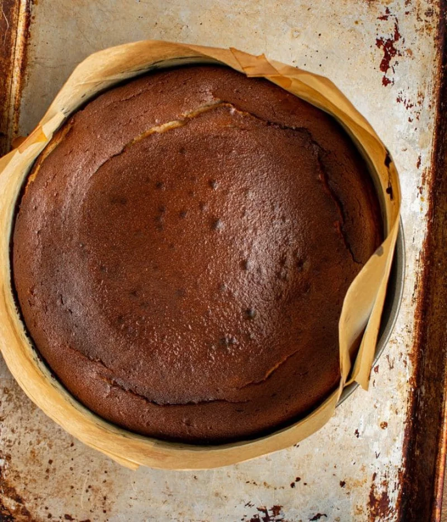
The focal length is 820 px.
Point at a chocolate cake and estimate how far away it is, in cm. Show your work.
Location: (194, 252)
Edges: (149, 434), (238, 74)
Size in the image = sqrt((238 - 149)^2 + (434 - 74)^2) = 371 px
True size ≈ 22.0 cm
Distance from the camera = focal length * true size / size in the image = 820 * 22.0 / 371 = 48.6 cm
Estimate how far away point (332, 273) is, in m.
0.479
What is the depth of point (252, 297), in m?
0.477
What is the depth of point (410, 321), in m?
0.558
